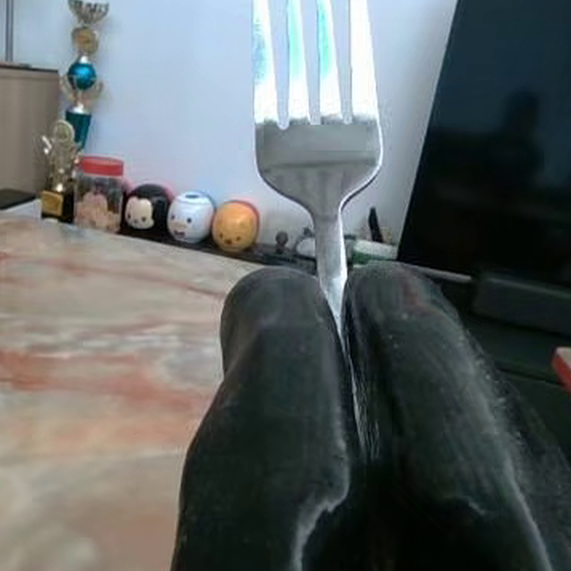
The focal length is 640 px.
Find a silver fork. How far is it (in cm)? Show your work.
Location: (319, 163)
Opposite edges: (257, 134), (380, 128)
Apparent span = sqrt((380 - 257)**2 + (134 - 128)**2) = 123 px
Real span ~ 2.3 cm
Depth = focal length * real span / apparent span = 640 * 2.3 / 123 = 12.0 cm
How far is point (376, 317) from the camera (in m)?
0.081
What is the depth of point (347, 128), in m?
0.115
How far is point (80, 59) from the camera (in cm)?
145.2
